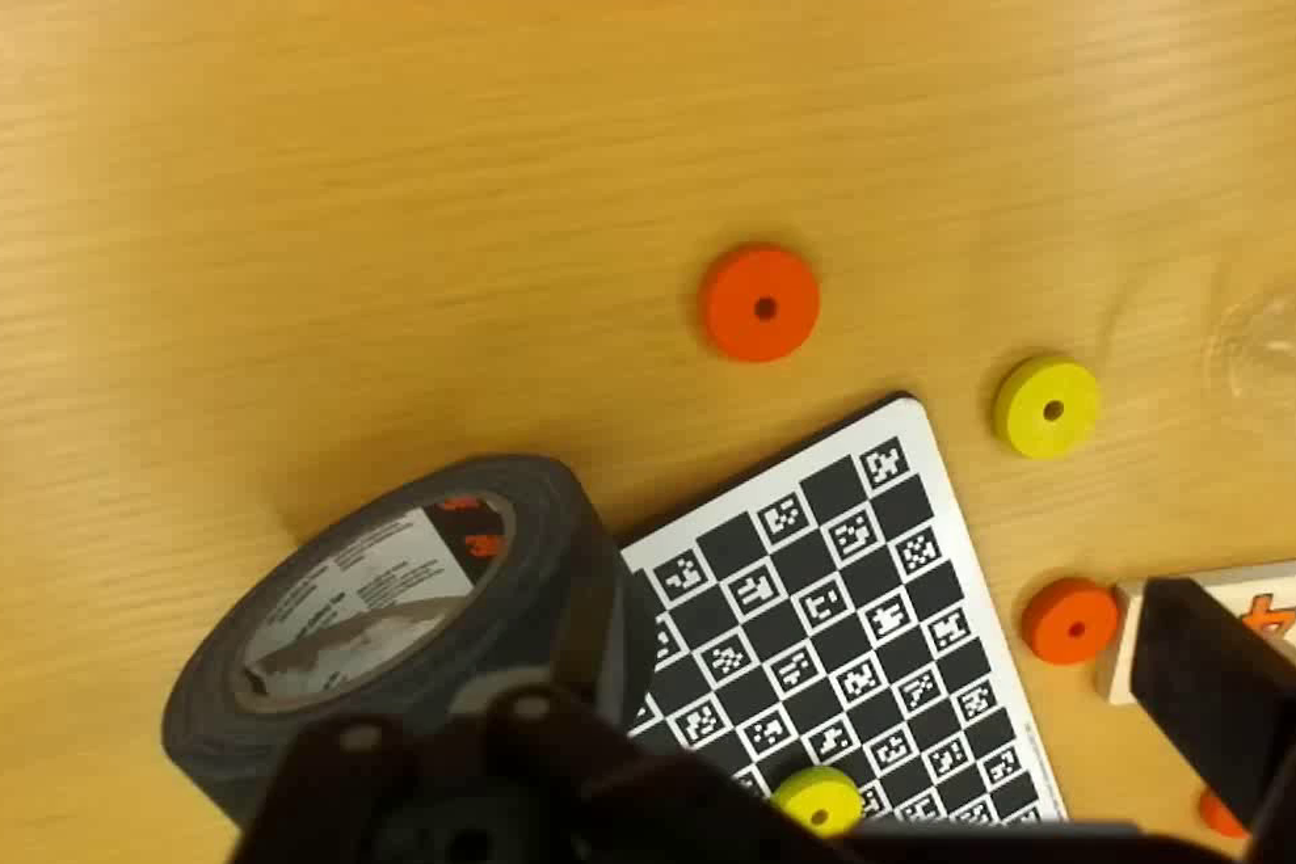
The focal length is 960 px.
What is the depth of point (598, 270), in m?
0.29
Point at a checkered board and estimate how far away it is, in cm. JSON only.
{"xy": [833, 660], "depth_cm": 35.7}
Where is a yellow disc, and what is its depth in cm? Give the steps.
Position in the image: (1048, 391)
Opposite edges: (1014, 447), (1080, 365)
Apparent size = √((1080 - 1014)² + (447 - 365)²) = 105 px
Real size ≈ 3.5 cm
Distance from the camera = focal length × real size / apparent size = 960 × 3.5 / 105 = 32.0 cm
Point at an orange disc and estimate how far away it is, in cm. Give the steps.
Position in the image: (764, 286)
Opposite edges: (761, 245), (761, 361)
Apparent size = 361 - 245 = 116 px
Real size ≈ 3.6 cm
Distance from the camera = focal length × real size / apparent size = 960 × 3.6 / 116 = 29.8 cm
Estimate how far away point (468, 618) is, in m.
0.21
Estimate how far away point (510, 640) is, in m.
0.21
